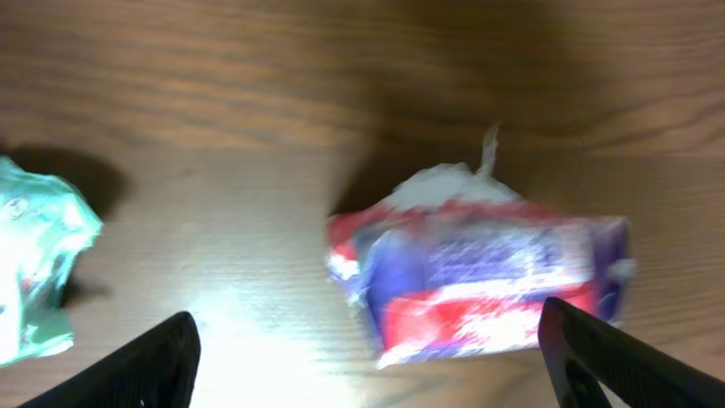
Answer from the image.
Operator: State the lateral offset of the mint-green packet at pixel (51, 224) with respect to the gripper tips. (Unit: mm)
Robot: left by 172mm
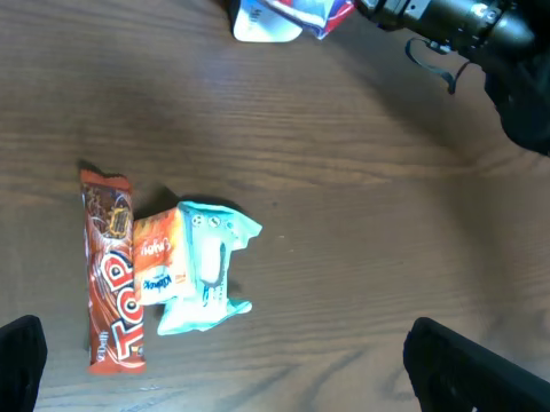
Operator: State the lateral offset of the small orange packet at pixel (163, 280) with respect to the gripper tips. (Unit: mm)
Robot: left by 49mm
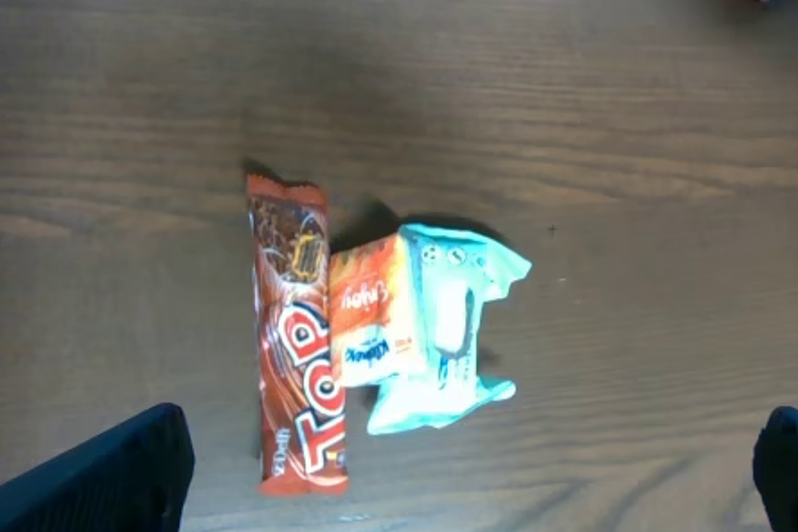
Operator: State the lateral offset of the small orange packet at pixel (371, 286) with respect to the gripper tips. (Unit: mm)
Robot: left by 53mm
